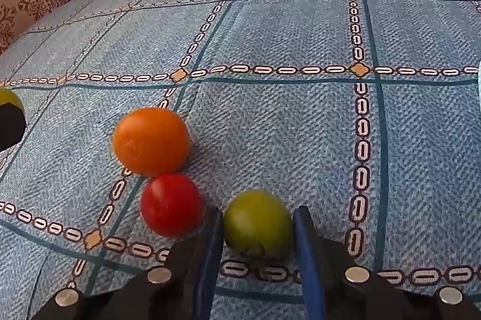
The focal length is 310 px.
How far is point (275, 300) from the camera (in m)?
0.113
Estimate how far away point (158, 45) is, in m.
0.259
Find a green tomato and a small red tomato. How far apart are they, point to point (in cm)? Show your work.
Green tomato: pixel (256, 219), depth ≈ 11.3 cm
Small red tomato: pixel (172, 205), depth ≈ 12.9 cm
Difference in the image plane ≈ 3.6 cm
Depth difference = 12.9 - 11.3 = 1.6 cm
Total distance = √(difference in the image plane² + depth difference²) = √(3.6² + 1.6²) = 3.9 cm
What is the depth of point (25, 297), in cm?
12.1
